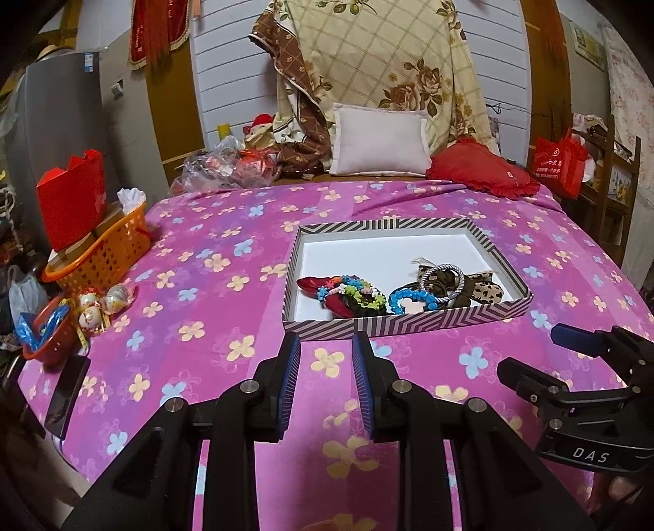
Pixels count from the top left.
What depth does the camera see the point at (299,110) at, in cm? A rough figure will do. Format: JSON
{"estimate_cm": 85}

What depth does the camera see the point at (437,109) at, in cm? A rough figure will do. Format: JSON
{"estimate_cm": 84}

What depth does the camera see the point at (230,320) at, in cm? A rough figure will do. Format: JSON
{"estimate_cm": 32}

What depth does the camera see the point at (146,235) at, in cm? A rough figure will do. Format: JSON
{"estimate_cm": 51}

